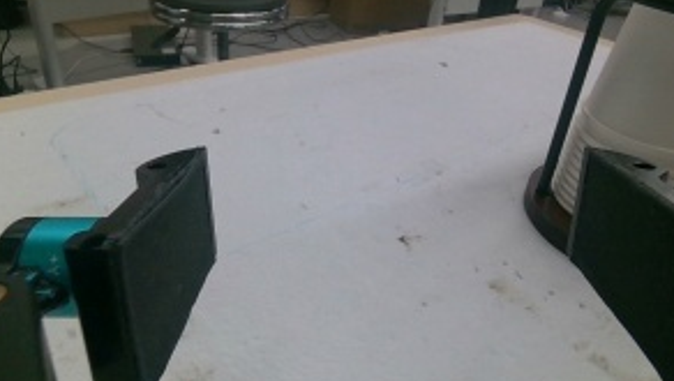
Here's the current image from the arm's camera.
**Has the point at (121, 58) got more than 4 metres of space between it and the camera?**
no

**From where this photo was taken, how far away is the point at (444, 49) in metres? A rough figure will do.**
0.53

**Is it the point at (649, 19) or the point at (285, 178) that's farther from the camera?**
point at (285, 178)

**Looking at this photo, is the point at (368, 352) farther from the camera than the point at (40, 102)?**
no

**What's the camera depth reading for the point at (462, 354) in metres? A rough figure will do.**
0.20

